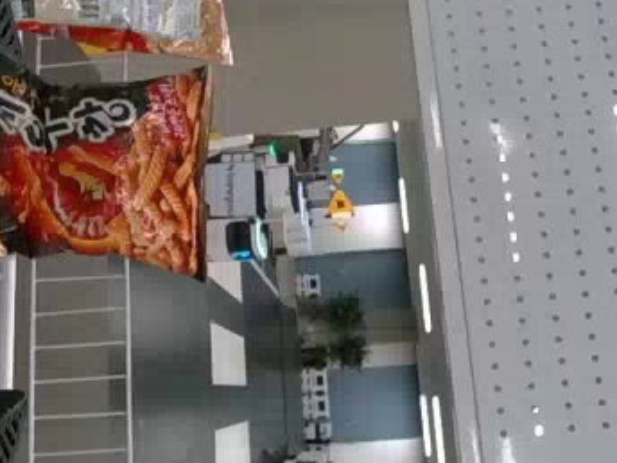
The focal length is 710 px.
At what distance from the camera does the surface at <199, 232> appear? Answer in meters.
Around 0.531 meters.
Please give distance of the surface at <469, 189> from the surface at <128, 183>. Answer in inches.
Around 10.3 inches.
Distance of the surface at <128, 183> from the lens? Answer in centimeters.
Around 49.8 centimeters.
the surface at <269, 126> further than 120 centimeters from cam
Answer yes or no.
Yes.
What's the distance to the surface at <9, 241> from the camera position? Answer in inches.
Around 19.3 inches.
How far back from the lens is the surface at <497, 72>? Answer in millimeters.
Around 583 millimeters.
